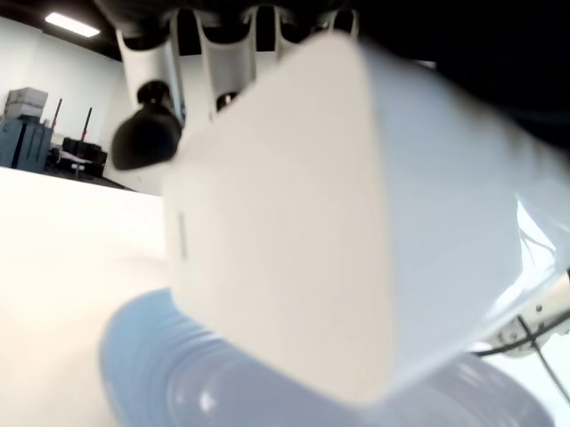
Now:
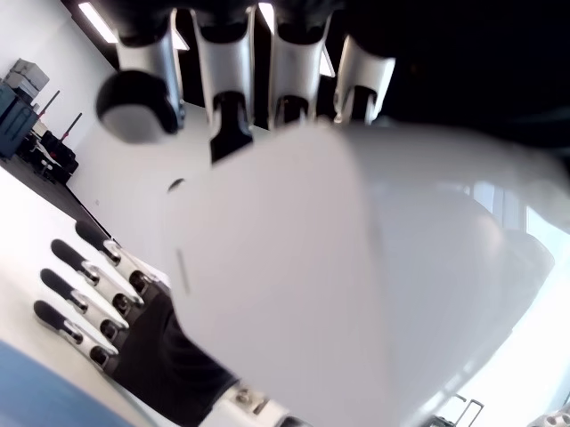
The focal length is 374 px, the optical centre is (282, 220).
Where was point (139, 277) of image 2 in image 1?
moved
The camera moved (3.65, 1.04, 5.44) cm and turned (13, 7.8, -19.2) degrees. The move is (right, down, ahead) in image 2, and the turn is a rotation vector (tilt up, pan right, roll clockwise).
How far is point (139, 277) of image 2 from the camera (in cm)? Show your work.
Same point in image 1: it moved, so can't triangulate
Estimated depth ≈ 17.3 cm
